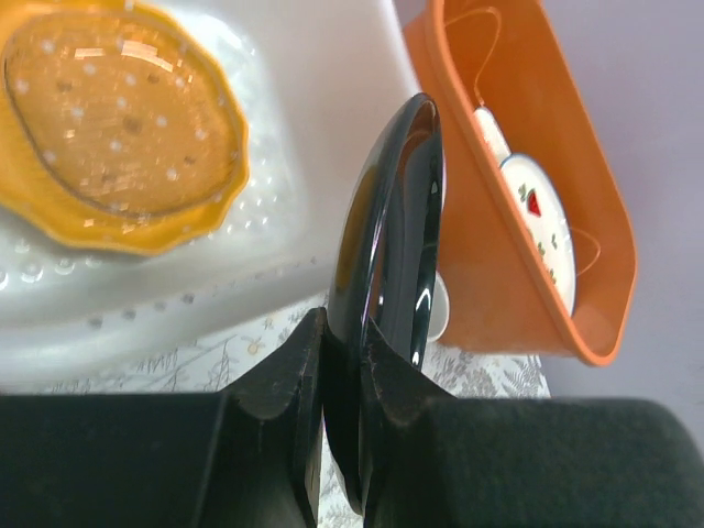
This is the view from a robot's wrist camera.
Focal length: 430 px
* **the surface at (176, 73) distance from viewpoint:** 0.337 m
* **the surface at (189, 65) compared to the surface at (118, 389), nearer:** The surface at (118, 389)
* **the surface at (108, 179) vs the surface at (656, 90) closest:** The surface at (108, 179)
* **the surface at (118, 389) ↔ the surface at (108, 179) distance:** 0.141 m
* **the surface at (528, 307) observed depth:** 0.383 m
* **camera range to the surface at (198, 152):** 0.339 m
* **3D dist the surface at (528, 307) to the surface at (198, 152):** 0.309 m
